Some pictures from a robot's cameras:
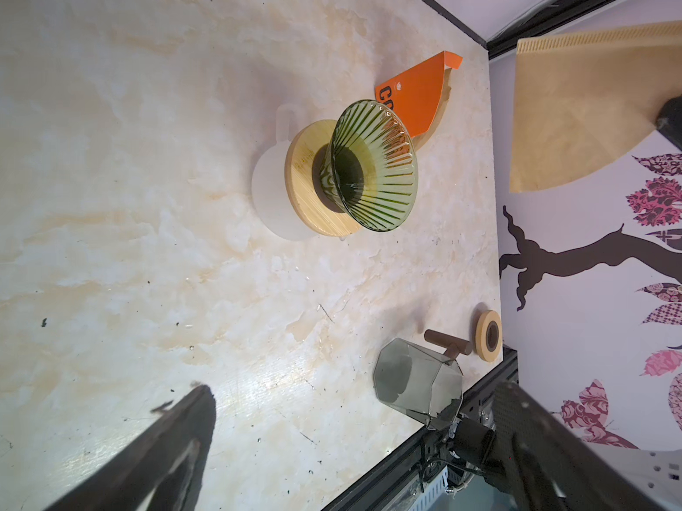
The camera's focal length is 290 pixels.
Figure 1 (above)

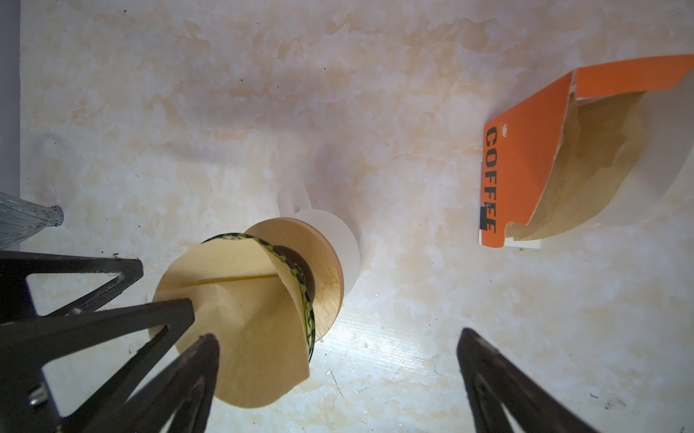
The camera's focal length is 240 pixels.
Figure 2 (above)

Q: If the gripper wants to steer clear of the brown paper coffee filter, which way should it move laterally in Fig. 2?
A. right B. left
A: A
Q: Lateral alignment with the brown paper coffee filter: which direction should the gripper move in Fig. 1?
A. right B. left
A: A
